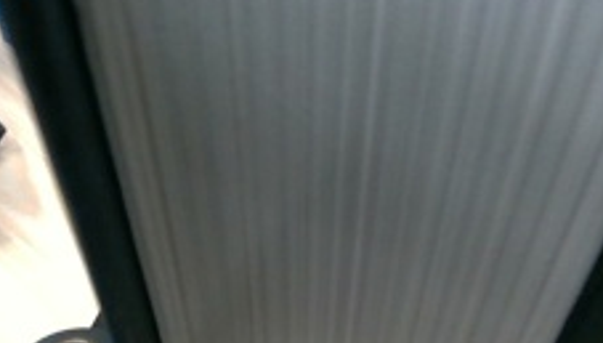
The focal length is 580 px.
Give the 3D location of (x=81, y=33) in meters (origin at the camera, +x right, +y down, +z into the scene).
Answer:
(-0.016, -0.010, 0.042)

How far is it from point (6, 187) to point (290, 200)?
13.22 inches

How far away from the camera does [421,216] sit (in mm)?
49

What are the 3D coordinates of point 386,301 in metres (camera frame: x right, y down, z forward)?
(0.008, 0.012, 0.054)

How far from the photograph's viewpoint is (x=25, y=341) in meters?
0.245

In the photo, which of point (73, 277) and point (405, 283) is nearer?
point (405, 283)

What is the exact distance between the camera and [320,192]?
0.159 feet

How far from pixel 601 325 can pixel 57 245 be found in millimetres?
290

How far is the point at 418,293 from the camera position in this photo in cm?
5.3

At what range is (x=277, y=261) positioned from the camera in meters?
0.053

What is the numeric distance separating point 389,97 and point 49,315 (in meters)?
0.259

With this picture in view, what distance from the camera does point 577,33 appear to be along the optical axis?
4.0cm

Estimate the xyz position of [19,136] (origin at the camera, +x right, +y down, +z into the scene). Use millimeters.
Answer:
(-190, -23, 377)

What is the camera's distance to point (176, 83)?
0.044 metres

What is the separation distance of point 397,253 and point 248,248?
1.3 cm

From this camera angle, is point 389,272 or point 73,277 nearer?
point 389,272

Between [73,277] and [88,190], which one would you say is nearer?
[88,190]

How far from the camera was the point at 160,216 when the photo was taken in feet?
0.166

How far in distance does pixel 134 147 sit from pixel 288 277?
0.73 inches

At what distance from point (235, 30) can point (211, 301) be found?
0.090ft

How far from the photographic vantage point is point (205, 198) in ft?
0.162
